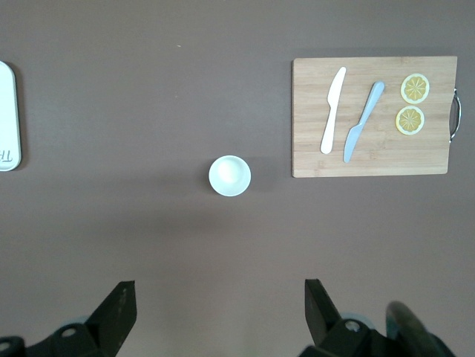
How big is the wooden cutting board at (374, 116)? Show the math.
Physical size: about 32.5 cm
Opposite edges: (292, 117), (448, 116)
Size in pixels = sqrt((448 - 292)^2 + (117 - 116)^2) = 156 px
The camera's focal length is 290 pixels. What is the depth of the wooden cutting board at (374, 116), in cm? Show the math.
Distance = focal length * physical size / size in pixels = 290 * 32.5 / 156 = 60.4 cm
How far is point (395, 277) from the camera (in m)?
0.652
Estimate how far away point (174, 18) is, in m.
0.566
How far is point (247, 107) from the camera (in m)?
0.594
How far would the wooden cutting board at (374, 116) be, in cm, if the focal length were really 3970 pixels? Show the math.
Distance = focal length * physical size / size in pixels = 3970 * 32.5 / 156 = 827.1 cm
